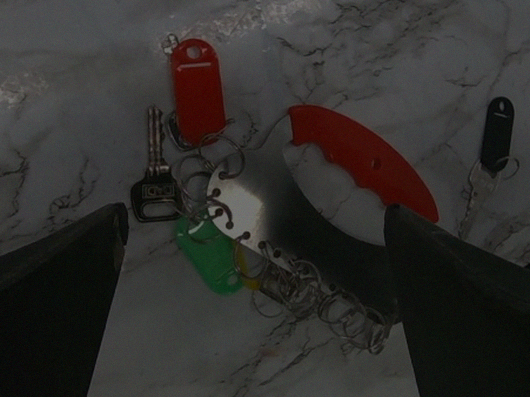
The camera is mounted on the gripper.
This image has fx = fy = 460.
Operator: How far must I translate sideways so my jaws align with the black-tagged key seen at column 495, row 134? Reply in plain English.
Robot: With respect to the gripper tips, the lateral displacement of the black-tagged key seen at column 495, row 134 is 0.148 m right.
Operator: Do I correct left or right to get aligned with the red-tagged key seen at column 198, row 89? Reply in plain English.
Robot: To line up with the red-tagged key seen at column 198, row 89, the gripper must shift left.
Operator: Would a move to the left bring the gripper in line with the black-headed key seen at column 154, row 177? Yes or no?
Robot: Yes.
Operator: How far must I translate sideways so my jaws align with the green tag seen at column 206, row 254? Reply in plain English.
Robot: Compared with the fingertips, the green tag seen at column 206, row 254 sits off to the side by 0.026 m left.
